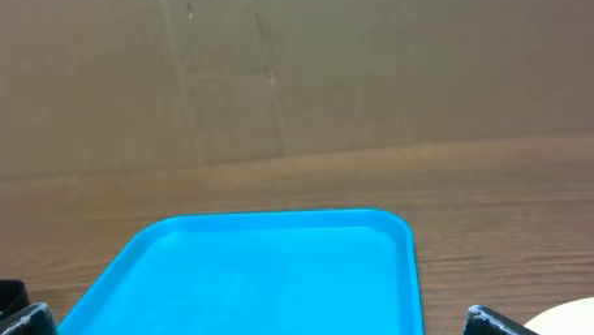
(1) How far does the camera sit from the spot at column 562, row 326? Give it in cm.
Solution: 27.3 centimeters
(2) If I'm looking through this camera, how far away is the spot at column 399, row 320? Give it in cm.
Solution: 32.6 centimeters
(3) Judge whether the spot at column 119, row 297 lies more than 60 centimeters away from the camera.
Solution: no
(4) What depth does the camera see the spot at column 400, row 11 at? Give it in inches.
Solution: 21.6 inches
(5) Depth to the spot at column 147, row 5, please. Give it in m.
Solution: 0.597 meters
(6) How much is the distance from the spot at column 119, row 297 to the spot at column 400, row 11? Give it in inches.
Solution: 18.5 inches
